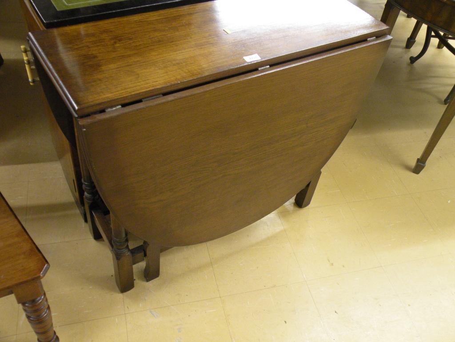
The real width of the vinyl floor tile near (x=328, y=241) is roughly 0.30 meters.
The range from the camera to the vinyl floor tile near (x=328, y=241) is 1.86 meters.
